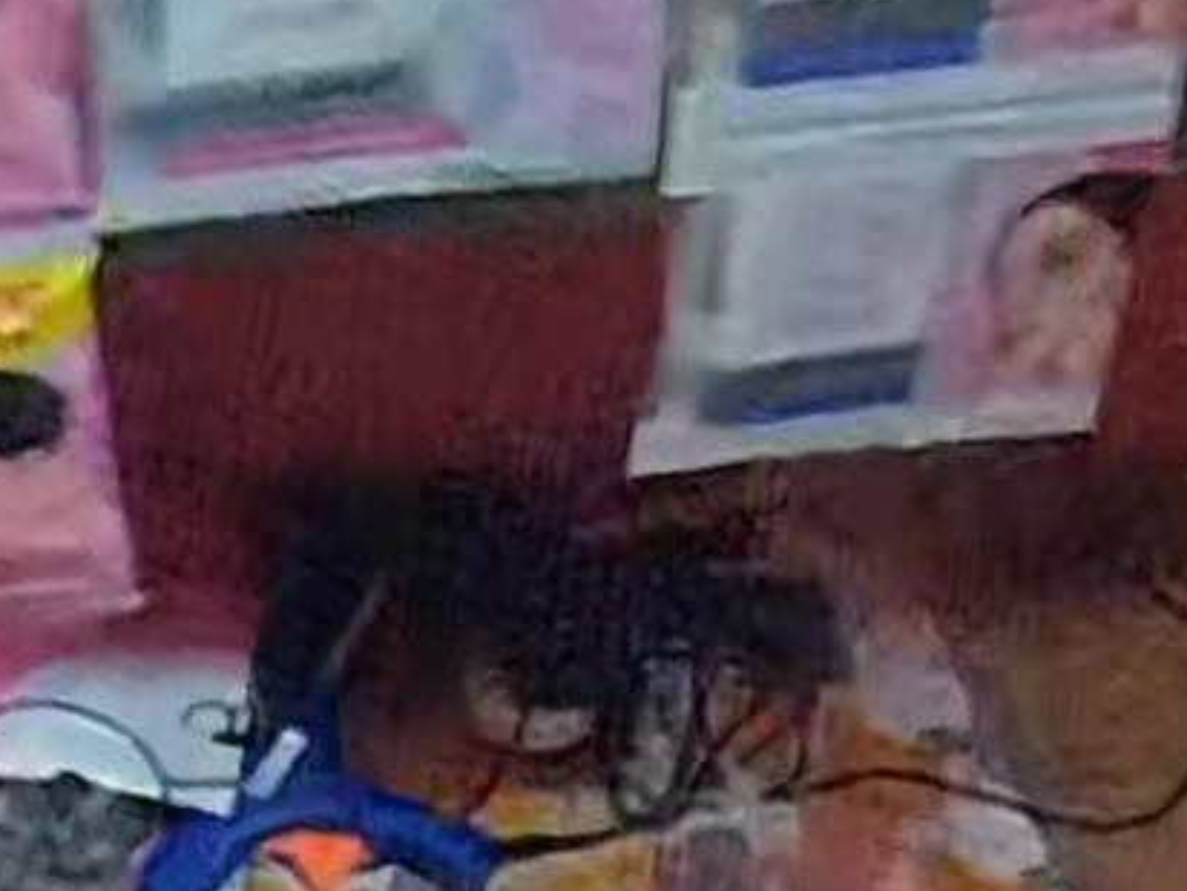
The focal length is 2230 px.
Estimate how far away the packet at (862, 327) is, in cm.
49.4
